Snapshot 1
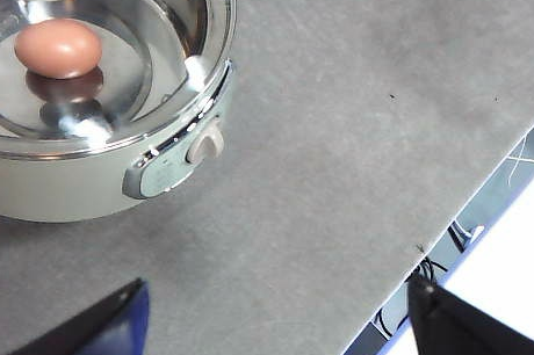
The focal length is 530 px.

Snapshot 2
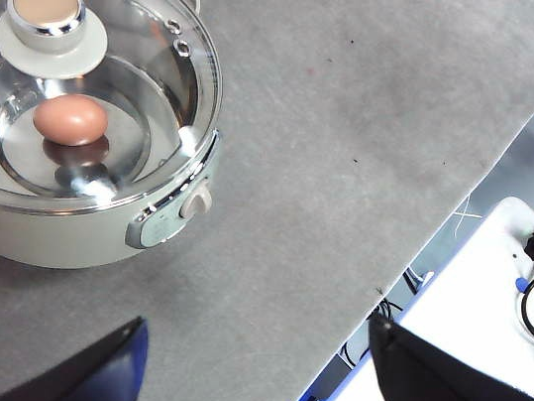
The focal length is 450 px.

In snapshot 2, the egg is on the left.
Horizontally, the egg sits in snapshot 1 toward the left.
